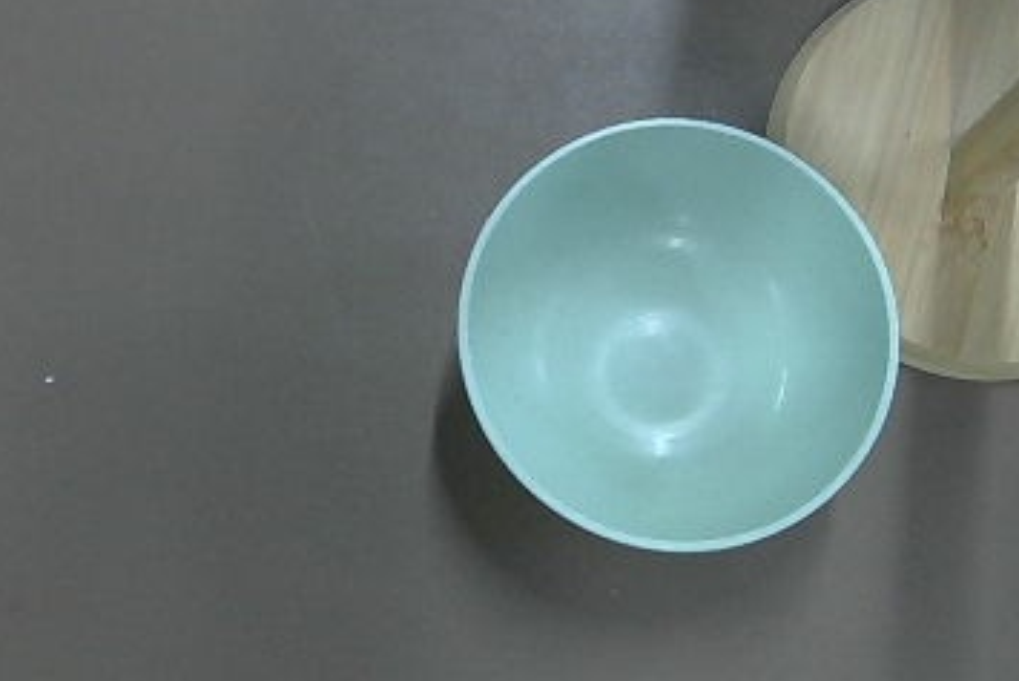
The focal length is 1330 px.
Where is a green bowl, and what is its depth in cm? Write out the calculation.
Location: (678, 337)
Edge pixels: (457, 336), (897, 336)
Size in pixels = 897 − 457 = 440 px
Actual size ≈ 13.4 cm
Depth = focal length × actual size ÷ size in pixels = 1330 × 13.4 ÷ 440 = 40.5 cm
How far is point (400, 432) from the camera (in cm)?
45.1
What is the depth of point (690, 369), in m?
0.448
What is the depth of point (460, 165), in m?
0.473
